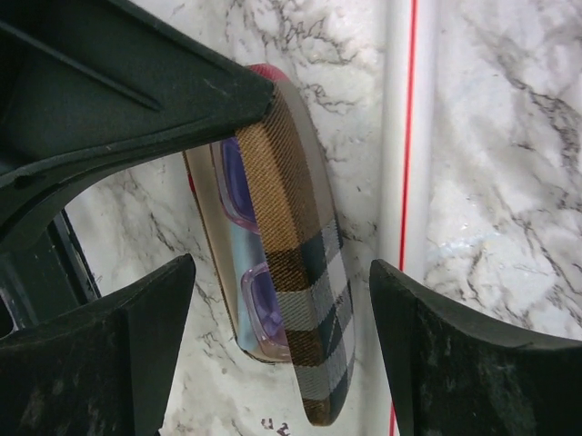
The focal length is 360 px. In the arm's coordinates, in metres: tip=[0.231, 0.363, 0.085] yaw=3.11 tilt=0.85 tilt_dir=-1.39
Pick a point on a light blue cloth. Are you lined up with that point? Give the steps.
Light blue cloth: at (247, 249)
Going straight down, the gripper lands at: (279, 267)
Error right in the picture ≈ -0.026 m
Error up in the picture ≈ 0.003 m
Picture right, in the arm's axes = (cos(yaw), sin(yaw)) = (cos(3.11), sin(3.11)) = (-1.000, 0.032)
Picture up, in the arm's axes = (-sin(yaw), cos(yaw)) = (-0.032, -1.000)
Move = error right * picture right + error up * picture up = -0.026 * (-1.000, 0.032) + 0.003 * (-0.032, -1.000) = (0.026, -0.004) m
New position = tip + move = (0.231, 0.363) + (0.026, -0.004) = (0.257, 0.359) m
Distance to move = sqrt(0.026^2 + (-0.004)^2) = 0.026 m
Lined up (within 0.02 m)? 0.026 >= 0.02, so no
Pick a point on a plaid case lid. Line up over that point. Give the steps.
Plaid case lid: at (296, 215)
Going straight down, the gripper lands at: (279, 267)
Error right in the picture ≈ 0.012 m
Error up in the picture ≈ 0.022 m
Picture right, in the arm's axes = (cos(yaw), sin(yaw)) = (cos(3.11), sin(3.11)) = (-1.000, 0.032)
Picture up, in the arm's axes = (-sin(yaw), cos(yaw)) = (-0.032, -1.000)
Move = error right * picture right + error up * picture up = 0.012 * (-1.000, 0.032) + 0.022 * (-0.032, -1.000) = (-0.013, -0.022) m
New position = tip + move = (0.231, 0.363) + (-0.013, -0.022) = (0.218, 0.341) m
Distance to move = sqrt((-0.013)^2 + (-0.022)^2) = 0.026 m
Lined up before the move (within 0.02 m)? 0.026 >= 0.02, so no
